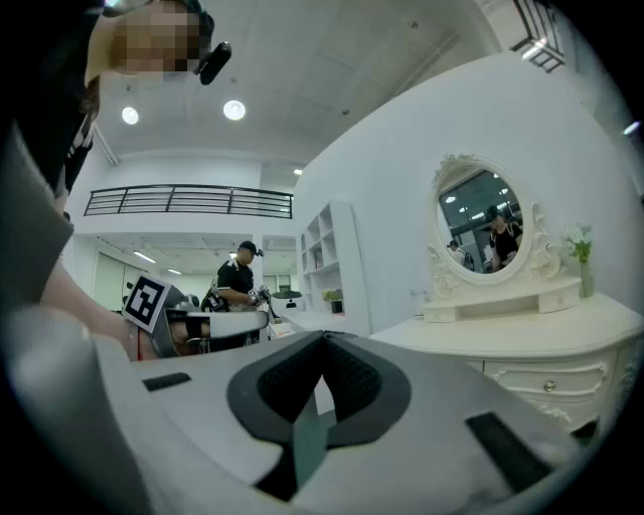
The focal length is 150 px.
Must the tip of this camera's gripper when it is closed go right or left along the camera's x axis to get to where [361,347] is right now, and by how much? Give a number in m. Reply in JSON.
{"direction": "right", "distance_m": 0.030}

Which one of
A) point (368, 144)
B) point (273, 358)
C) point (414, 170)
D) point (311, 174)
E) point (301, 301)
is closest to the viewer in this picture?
point (273, 358)

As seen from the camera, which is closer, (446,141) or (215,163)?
(446,141)

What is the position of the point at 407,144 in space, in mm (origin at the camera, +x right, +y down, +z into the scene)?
(657, -856, 953)

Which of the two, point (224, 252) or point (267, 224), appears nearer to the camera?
point (267, 224)

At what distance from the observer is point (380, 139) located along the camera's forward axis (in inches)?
47.04

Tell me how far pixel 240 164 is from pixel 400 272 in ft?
16.14

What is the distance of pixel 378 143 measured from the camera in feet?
4.00

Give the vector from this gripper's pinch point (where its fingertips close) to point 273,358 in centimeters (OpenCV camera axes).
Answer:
(-1.9, 0.1, -4.0)

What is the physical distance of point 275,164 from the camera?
4.26 metres

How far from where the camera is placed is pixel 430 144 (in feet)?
2.58

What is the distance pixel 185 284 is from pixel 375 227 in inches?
226.81

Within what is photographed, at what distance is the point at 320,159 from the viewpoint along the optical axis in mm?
2406

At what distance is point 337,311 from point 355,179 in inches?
56.13

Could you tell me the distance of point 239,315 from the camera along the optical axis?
0.555ft

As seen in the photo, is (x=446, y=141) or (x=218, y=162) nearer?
(x=446, y=141)

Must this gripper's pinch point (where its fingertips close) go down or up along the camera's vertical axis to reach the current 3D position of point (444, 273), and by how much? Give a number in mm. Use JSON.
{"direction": "down", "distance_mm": 58}

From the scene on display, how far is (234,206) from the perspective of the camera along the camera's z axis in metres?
3.28

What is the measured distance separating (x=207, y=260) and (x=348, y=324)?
4.59 meters

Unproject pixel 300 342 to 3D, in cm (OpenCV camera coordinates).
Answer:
(-1.5, 5.7, 8.8)

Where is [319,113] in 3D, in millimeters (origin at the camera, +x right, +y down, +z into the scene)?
(-108, -4002, 3422)

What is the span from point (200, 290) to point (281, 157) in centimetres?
499.0

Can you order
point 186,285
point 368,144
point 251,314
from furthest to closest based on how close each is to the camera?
point 186,285
point 368,144
point 251,314

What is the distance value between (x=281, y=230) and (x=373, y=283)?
2.77 m

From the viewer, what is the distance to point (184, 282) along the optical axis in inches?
154.41

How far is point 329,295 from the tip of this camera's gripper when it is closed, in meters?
1.40

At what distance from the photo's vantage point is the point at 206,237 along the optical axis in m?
3.03
